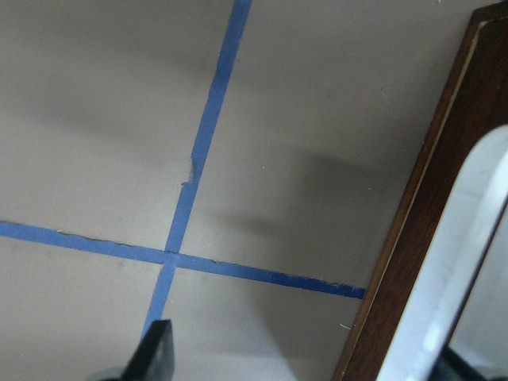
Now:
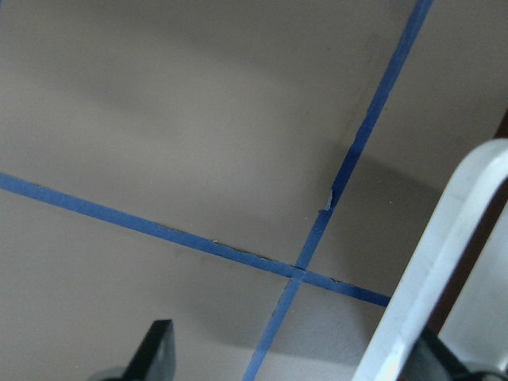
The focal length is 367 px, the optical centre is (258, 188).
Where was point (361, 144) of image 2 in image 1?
[217, 102]
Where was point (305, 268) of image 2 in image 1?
[177, 251]
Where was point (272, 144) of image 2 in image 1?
[109, 111]
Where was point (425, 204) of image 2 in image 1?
[304, 166]
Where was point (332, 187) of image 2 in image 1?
[192, 156]
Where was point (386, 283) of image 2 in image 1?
[277, 259]
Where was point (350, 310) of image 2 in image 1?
[240, 293]
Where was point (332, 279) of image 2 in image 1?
[212, 260]
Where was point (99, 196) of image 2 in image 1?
out of view
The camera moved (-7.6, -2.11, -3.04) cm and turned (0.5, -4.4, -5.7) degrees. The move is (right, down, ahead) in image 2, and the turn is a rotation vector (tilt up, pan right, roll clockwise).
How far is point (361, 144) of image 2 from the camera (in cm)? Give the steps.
Same point in image 1: (217, 102)
Lens distortion: small
With the camera's turn undone = (217, 102) rotated by (-0.5, 4.4, 5.7) degrees = (254, 104)
Parallax in x = 254 − 361 = -107 px
Pixels from centre = 254 − 258 = -4 px
Depth = (focal length × move right − pixels from centre × move ahead) ÷ parallax = (367 × (-7.6) − (-4) × (-3.04)) ÷ (-107) = (-2789.2 − 12.16) ÷ (-107) = -2801.36 ÷ (-107) = 26.2 cm
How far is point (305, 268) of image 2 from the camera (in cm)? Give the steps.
Same point in image 1: (177, 251)
Lens distortion: small
With the camera's turn undone = (177, 251) rotated by (-0.5, 4.4, 5.7) degrees = (200, 246)
Parallax in x = 200 − 305 = -105 px
Pixels from centre = 200 − 258 = -58 px
Depth = (focal length × move right − pixels from centre × move ahead) ÷ parallax = (367 × (-7.6) − (-58) × (-3.04)) ÷ (-105) = (-2789.2 − 176.32) ÷ (-105) = -2965.52 ÷ (-105) = 28.2 cm
